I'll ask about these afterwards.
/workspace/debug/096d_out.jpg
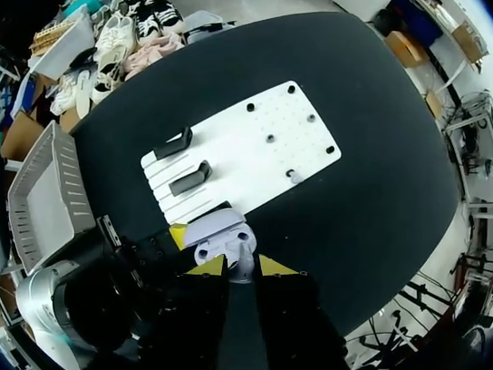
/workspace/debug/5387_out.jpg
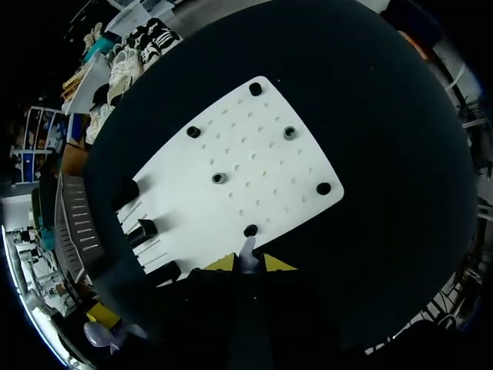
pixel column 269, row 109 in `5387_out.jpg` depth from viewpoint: 0.148 m
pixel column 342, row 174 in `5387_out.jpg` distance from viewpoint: 0.146 m
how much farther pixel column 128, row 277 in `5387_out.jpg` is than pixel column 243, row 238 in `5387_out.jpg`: 0.067 m
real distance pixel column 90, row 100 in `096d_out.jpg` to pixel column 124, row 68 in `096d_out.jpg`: 0.200 m
